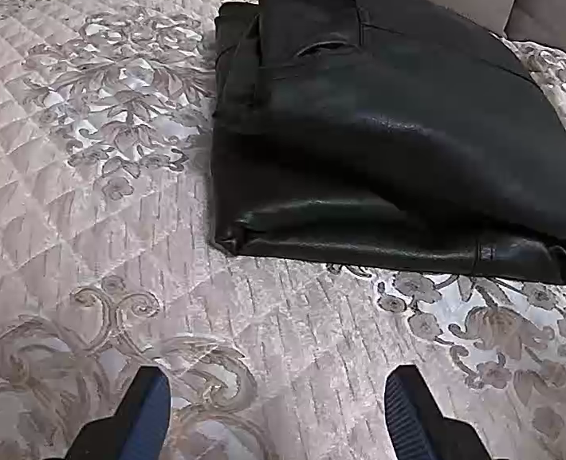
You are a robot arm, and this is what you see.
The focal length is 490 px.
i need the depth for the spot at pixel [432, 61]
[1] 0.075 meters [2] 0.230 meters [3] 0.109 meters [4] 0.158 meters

[2] 0.230 meters

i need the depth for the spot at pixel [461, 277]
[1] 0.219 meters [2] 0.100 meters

[1] 0.219 meters

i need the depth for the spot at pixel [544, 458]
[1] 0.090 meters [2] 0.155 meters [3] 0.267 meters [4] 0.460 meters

[2] 0.155 meters

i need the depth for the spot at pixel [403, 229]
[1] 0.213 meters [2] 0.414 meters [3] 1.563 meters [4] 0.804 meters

[1] 0.213 meters

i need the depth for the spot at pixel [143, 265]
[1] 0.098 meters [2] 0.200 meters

[2] 0.200 meters

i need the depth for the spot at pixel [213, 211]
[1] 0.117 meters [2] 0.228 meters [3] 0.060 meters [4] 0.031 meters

[2] 0.228 meters

